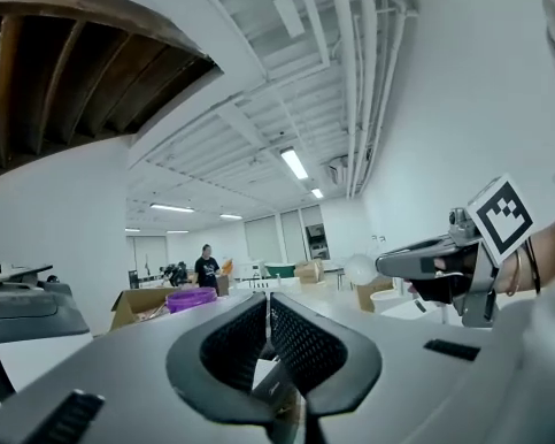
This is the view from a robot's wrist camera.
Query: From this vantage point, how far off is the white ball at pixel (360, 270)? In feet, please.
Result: 0.8 ft
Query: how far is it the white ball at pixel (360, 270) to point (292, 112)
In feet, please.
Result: 7.0 ft
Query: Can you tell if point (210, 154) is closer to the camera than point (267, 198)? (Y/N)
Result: Y
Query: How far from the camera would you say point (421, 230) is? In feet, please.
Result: 5.6 ft
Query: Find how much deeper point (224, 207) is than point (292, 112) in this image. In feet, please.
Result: 10.0 ft
